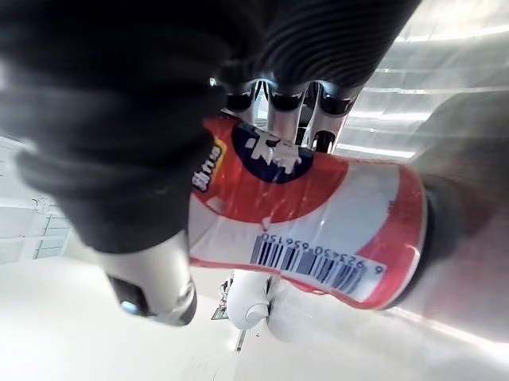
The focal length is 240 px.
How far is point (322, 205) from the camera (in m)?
0.082
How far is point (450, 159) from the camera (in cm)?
14.3
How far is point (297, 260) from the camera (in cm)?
8.4
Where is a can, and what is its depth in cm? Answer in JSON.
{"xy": [335, 224], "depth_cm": 8.1}
